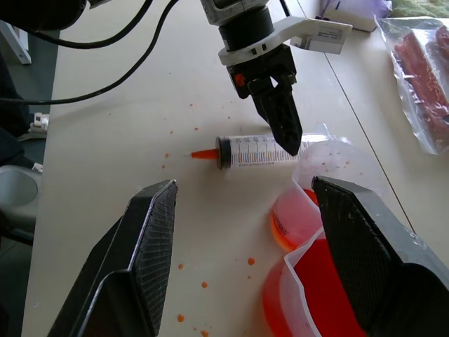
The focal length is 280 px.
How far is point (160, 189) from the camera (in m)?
0.084
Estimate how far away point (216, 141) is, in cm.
29.6
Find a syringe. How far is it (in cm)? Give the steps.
Position in the image: (234, 151)
Opposite edges: (259, 135), (261, 165)
Apparent size = √((261 − 259)² + (165 − 135)²) = 30 px
Actual size ≈ 3.2 cm
Depth = focal length × actual size ÷ apparent size = 280 × 3.2 ÷ 30 = 29.9 cm
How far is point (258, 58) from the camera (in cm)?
22.6
